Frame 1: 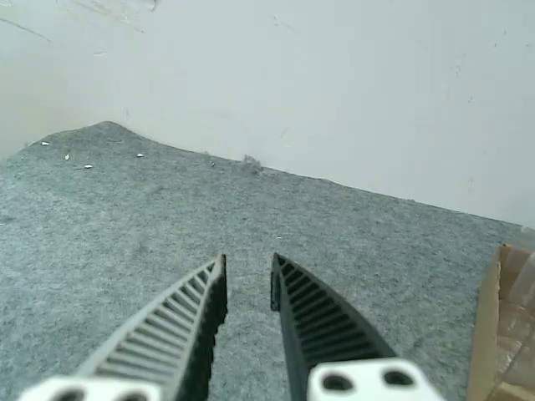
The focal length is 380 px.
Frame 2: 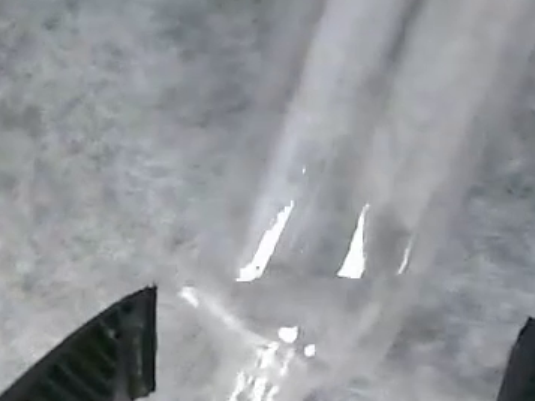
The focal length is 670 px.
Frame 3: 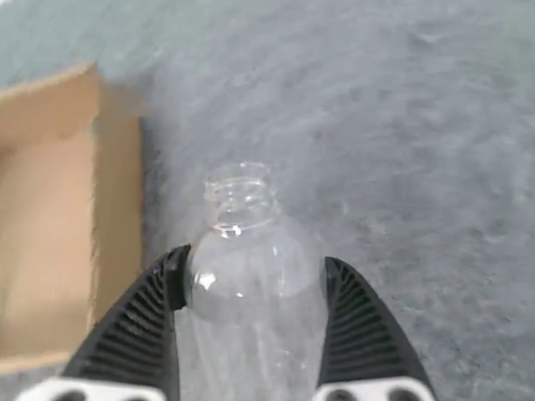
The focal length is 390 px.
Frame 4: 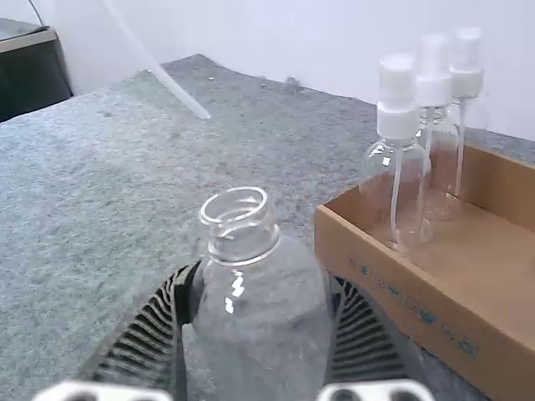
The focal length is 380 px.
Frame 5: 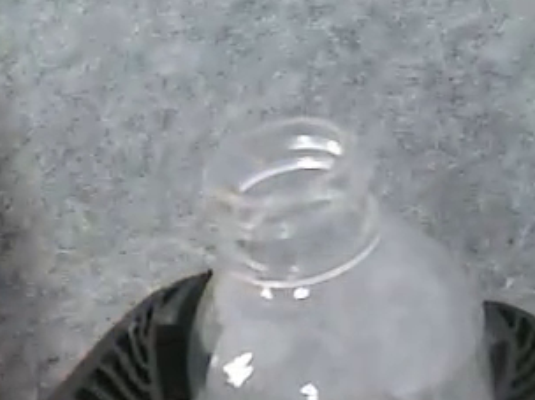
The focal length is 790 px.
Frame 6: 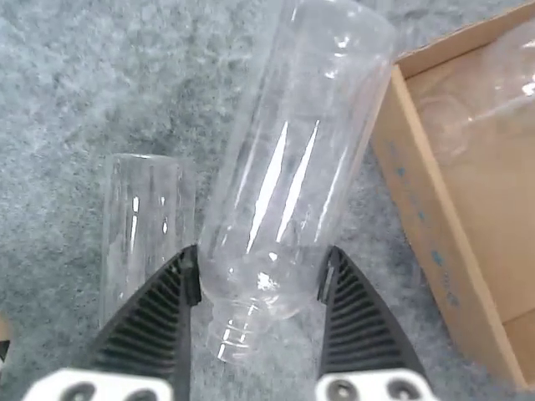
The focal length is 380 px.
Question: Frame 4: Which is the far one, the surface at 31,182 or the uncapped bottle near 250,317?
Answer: The surface at 31,182.

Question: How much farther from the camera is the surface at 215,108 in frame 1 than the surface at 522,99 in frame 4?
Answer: 13.9 centimetres.

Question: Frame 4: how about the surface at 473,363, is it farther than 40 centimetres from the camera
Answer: Nope.

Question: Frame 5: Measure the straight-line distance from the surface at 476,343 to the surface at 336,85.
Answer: 14.4 centimetres.

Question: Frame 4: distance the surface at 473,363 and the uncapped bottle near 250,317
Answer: 15.7 centimetres.

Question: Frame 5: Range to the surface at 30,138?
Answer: 29.0 centimetres.

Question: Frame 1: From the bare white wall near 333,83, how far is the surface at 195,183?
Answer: 21.5 centimetres.

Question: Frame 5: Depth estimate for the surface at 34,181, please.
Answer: 28.2 centimetres.

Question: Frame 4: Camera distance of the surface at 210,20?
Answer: 65.1 centimetres.

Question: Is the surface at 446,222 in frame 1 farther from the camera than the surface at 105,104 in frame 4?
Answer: Nope.

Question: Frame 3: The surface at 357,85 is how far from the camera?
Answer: 24.7 centimetres.

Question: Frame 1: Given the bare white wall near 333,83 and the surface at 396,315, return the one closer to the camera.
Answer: The surface at 396,315.

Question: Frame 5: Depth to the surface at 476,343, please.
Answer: 12.0 centimetres.

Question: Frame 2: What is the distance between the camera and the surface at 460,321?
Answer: 15.9 centimetres.

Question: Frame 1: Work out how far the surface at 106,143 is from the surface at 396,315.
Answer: 43.7 centimetres.

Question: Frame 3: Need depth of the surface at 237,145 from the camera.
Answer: 25.6 centimetres.

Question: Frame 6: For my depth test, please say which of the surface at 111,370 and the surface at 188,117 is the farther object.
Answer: The surface at 188,117.

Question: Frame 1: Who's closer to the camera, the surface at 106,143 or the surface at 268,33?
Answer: The surface at 268,33.

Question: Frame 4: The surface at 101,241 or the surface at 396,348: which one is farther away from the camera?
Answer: The surface at 101,241.

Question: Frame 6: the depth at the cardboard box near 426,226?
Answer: 18.6 centimetres.

